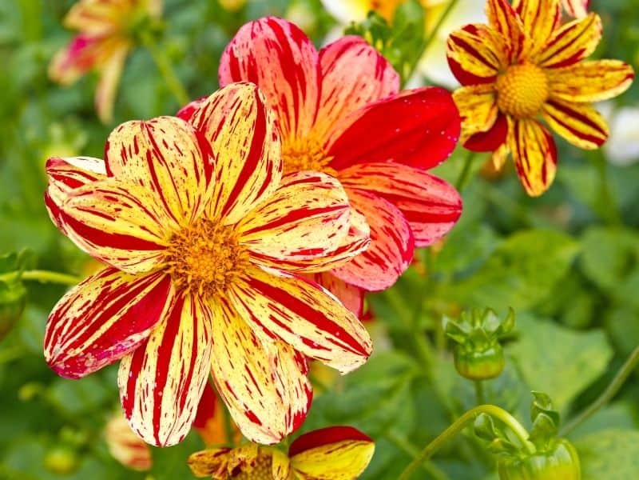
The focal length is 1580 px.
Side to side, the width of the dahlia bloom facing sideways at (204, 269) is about 79 millimeters.
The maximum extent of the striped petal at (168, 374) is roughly 36 millimeters.
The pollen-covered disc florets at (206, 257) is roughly 19 millimeters across.
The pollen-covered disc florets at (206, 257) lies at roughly 387 millimeters from the camera.
